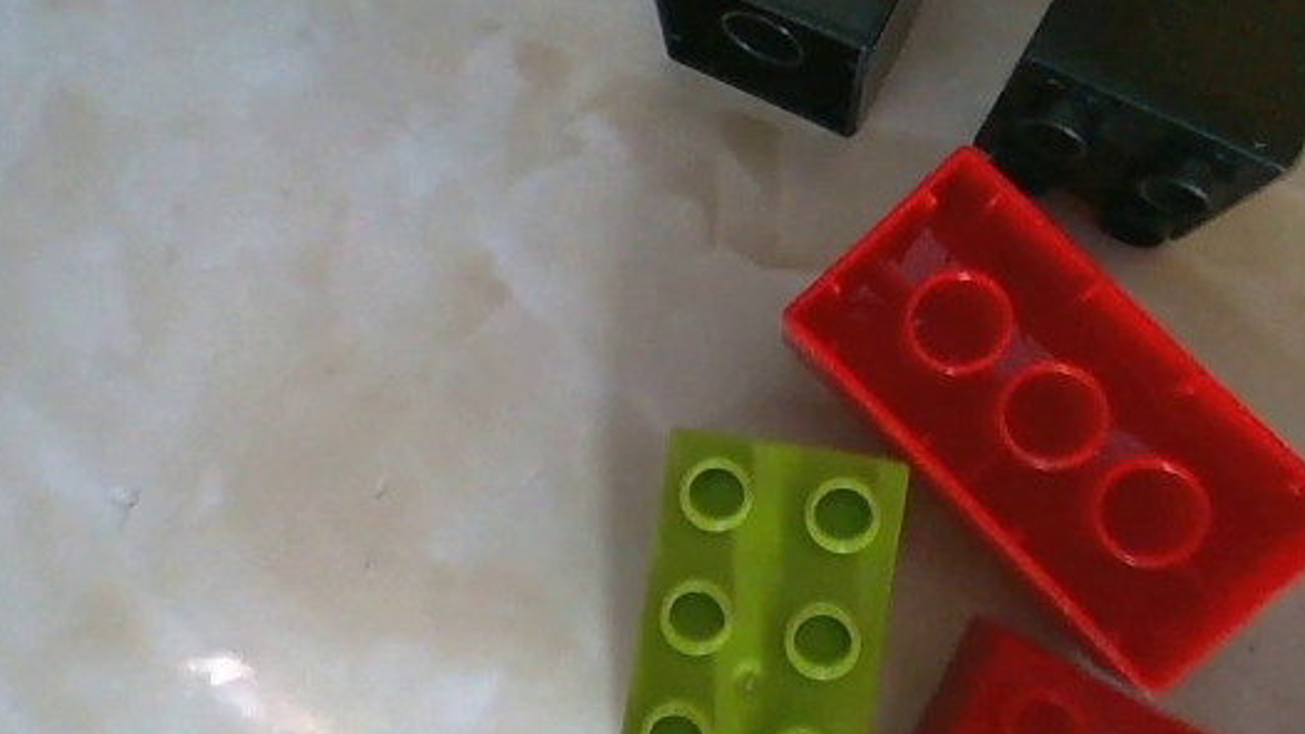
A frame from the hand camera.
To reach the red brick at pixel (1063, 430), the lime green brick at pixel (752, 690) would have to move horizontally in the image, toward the right.
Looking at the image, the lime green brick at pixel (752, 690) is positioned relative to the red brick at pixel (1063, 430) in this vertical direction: down.
